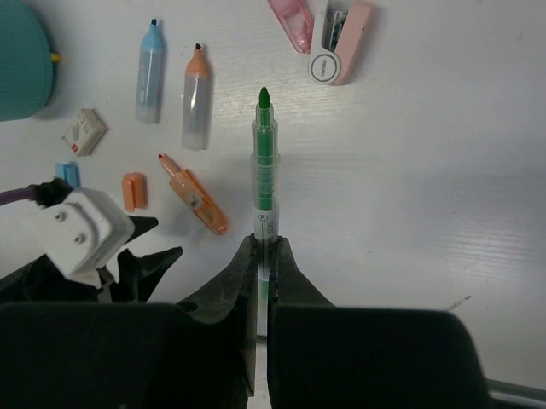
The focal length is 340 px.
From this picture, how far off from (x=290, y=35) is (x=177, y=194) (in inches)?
8.30

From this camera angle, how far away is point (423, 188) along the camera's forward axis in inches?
11.26

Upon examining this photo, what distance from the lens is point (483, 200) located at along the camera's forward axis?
0.891 feet

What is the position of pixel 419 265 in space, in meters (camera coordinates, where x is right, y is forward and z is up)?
(0.127, 0.306, -0.058)

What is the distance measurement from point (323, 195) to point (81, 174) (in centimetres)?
32.5

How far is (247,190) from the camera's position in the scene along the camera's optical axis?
0.350 meters

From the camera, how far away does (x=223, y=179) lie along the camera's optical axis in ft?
1.170

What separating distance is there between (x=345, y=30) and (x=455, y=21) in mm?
80

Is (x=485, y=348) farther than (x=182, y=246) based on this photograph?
No

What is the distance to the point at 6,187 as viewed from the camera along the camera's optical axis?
0.503 metres

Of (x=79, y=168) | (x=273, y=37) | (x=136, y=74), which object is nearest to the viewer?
(x=273, y=37)

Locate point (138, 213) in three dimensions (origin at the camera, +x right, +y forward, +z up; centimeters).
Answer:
(-17.7, 41.7, -1.4)

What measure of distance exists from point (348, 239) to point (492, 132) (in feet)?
0.490

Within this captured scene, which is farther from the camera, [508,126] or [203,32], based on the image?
[203,32]

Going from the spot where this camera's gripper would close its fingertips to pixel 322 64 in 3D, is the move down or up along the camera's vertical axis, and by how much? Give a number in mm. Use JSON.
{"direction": "up", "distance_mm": 128}

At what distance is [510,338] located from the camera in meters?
0.294

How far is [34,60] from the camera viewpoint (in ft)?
1.182

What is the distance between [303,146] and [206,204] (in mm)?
125

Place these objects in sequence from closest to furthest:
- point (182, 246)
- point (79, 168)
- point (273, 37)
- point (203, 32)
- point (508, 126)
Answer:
1. point (508, 126)
2. point (273, 37)
3. point (203, 32)
4. point (182, 246)
5. point (79, 168)

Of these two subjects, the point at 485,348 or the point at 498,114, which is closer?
the point at 498,114

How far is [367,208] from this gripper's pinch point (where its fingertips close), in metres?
0.182

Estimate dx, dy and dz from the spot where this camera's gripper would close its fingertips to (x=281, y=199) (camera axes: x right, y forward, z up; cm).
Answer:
(0.7, 19.0, 2.1)

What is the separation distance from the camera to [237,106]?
0.328m

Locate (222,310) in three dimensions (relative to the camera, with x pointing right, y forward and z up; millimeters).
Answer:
(-12, 70, -23)

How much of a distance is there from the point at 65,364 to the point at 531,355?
37.4 cm

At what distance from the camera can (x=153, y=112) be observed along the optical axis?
36.0 cm

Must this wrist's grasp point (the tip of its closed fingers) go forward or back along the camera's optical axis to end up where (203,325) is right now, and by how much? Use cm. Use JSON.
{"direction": "back", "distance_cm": 10.6}
